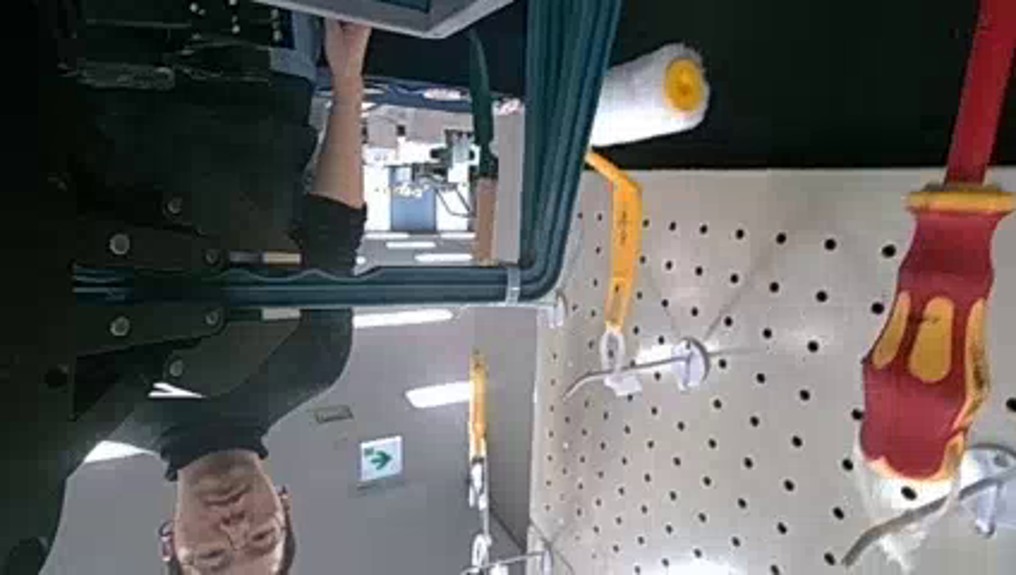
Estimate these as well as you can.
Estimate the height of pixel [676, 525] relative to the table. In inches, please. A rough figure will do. Approximately 1 inch
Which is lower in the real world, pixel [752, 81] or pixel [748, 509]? Pixel [752, 81]
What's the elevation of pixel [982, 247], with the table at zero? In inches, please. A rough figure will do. Approximately 4 inches
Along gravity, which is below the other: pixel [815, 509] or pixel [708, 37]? Pixel [708, 37]
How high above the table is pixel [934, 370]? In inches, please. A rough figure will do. Approximately 4 inches
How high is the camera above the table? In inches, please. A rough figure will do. Approximately 12 inches
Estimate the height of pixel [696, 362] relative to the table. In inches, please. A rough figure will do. Approximately 1 inch
